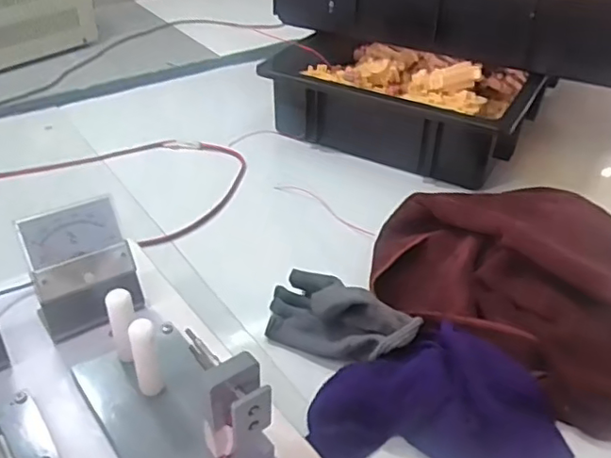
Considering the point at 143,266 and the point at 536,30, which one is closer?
the point at 143,266

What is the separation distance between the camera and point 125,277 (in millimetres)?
394

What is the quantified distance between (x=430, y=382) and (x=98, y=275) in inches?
9.05

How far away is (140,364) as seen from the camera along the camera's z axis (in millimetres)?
326

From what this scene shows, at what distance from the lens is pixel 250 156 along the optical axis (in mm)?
727

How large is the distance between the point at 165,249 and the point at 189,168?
0.450 feet

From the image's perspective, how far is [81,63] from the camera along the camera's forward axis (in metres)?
0.912

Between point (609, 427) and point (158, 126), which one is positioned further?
point (158, 126)

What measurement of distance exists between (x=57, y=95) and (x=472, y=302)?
2.151 feet

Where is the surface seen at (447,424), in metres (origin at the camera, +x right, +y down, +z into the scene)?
(0.095, 0.131, 0.400)

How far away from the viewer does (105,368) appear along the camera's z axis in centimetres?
36.6

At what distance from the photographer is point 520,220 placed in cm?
53.8

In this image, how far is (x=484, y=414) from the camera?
40.3 cm

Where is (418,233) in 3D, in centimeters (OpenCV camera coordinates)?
(10.7, 0.4, 57.0)

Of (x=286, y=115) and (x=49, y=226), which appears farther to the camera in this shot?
(x=286, y=115)

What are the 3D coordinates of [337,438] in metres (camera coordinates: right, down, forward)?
(0.021, 0.142, 0.402)

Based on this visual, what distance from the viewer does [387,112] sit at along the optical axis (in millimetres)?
669

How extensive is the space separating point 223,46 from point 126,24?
17.2cm

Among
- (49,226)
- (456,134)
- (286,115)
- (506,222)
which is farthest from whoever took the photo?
(286,115)

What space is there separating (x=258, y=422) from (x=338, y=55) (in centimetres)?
70.4

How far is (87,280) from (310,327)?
0.186 m

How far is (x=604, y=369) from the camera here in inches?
17.49

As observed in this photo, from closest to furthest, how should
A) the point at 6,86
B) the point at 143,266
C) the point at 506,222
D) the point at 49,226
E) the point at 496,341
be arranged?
the point at 49,226, the point at 143,266, the point at 496,341, the point at 506,222, the point at 6,86
